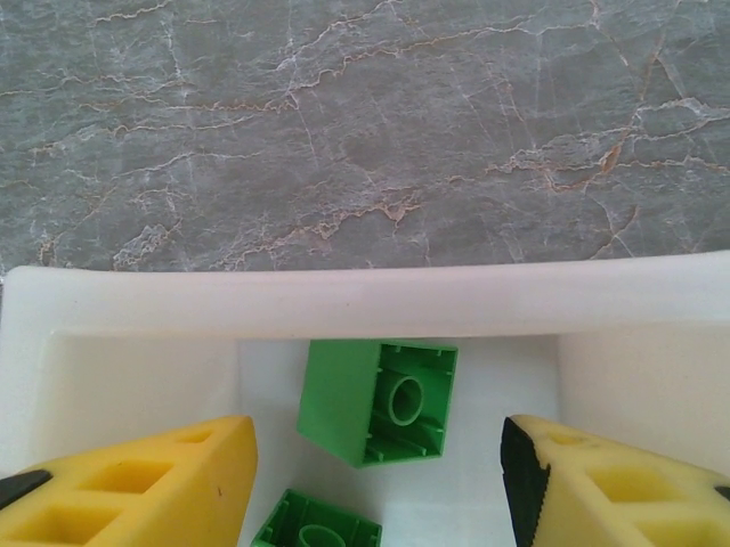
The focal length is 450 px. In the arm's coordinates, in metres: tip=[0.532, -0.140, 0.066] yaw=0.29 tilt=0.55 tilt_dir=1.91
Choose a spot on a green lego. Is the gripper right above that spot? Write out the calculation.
Green lego: at (402, 409)
Where the gripper would land: (368, 419)
Error right in the image ≈ 0.009 m
Error up in the image ≈ 0.002 m
Image right, in the arm's axes = (cos(yaw), sin(yaw)) = (cos(0.29), sin(0.29)) = (0.958, 0.286)
Image up, in the arm's axes = (-sin(yaw), cos(yaw)) = (-0.286, 0.958)
Move = error right × image right + error up × image up = 0.009 × (0.958, 0.286) + 0.002 × (-0.286, 0.958) = (0.008, 0.004) m
New position = tip + move = (0.532, -0.140) + (0.008, 0.004) = (0.540, -0.136) m
Length of the move = √(0.008² + 0.004²) = 0.009 m
Lined up (within 0.02 m)? 0.009 < 0.02, so yes
